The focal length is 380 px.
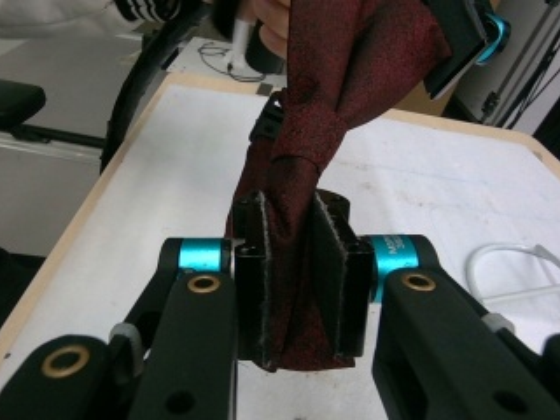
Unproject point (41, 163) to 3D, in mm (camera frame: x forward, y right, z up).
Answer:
(1375, -912, 177)

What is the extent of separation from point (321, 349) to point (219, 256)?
3.5cm

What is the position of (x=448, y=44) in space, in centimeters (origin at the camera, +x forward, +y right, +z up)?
(10.2, 4.3, 4.3)

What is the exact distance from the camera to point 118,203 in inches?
11.98

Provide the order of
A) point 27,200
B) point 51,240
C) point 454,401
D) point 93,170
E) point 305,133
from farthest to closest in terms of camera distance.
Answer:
1. point 93,170
2. point 27,200
3. point 51,240
4. point 305,133
5. point 454,401

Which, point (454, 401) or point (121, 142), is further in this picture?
point (121, 142)

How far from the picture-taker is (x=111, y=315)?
225mm

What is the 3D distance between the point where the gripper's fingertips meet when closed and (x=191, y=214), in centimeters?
21.3

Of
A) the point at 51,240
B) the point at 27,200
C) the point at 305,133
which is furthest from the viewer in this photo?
the point at 27,200

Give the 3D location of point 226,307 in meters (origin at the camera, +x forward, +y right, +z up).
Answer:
(0.061, -0.009, -0.016)

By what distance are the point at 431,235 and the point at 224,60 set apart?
2.428 metres

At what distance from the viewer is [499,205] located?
1.384ft

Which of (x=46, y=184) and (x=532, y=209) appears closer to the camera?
(x=532, y=209)

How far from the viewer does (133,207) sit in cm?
30.4

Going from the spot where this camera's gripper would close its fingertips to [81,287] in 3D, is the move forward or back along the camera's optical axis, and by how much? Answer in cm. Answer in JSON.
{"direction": "forward", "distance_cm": 12.3}

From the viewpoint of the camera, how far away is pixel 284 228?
9.3cm

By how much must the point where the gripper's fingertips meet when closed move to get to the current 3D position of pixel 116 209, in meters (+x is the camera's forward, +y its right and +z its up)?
(0.186, -0.132, 0.007)

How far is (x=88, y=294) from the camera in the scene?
0.764ft

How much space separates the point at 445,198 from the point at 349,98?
1.162 ft

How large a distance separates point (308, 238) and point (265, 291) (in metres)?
0.023

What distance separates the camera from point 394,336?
0.068 m

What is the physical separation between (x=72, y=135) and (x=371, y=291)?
5.688ft

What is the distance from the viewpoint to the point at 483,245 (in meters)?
0.360

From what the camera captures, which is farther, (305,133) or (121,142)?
(121,142)

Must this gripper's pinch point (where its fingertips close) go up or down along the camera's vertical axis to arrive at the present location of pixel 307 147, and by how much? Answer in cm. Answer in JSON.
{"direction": "up", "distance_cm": 2.1}

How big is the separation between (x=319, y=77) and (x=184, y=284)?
0.057 m

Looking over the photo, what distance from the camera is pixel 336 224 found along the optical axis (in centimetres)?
8.6
